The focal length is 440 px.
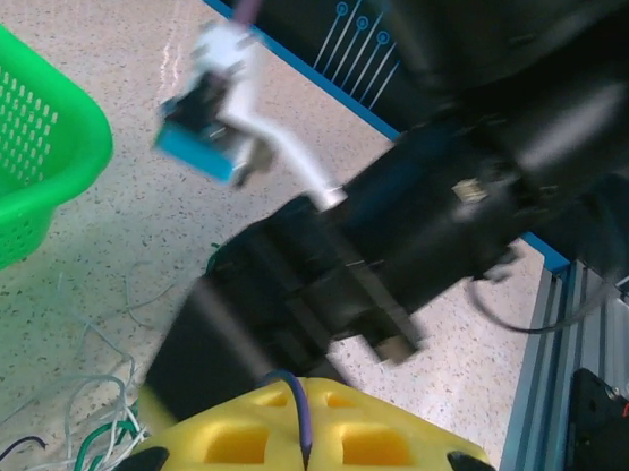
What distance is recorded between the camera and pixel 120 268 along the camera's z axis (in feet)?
1.03

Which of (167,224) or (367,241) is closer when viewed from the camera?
(367,241)

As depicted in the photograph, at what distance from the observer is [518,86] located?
13.9cm

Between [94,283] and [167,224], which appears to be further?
[167,224]

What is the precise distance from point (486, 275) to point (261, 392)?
103 mm

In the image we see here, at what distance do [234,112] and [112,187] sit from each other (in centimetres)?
24.7

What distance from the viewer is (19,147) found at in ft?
0.96

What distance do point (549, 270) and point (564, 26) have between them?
0.56m

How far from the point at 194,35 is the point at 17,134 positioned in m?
0.36

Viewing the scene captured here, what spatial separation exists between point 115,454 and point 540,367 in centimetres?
38.9

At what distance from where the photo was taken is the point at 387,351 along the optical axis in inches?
5.39

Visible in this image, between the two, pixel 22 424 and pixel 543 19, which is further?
pixel 22 424

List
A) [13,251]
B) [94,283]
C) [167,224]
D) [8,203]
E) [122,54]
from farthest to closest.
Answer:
[122,54], [167,224], [94,283], [13,251], [8,203]

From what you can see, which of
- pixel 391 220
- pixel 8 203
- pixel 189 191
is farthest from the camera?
pixel 189 191

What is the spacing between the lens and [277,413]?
0.07 m

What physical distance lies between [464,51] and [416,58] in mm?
15

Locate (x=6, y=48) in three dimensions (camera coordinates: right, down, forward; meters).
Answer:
(-0.195, -0.119, 0.271)

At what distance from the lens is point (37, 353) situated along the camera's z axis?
0.25m

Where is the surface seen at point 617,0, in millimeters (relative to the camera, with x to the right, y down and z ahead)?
(79, -62, 118)

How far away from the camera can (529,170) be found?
0.446 feet

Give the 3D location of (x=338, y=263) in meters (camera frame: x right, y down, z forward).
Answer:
(0.007, 0.008, 0.125)

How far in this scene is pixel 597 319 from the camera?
537 millimetres

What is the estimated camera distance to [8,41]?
273mm
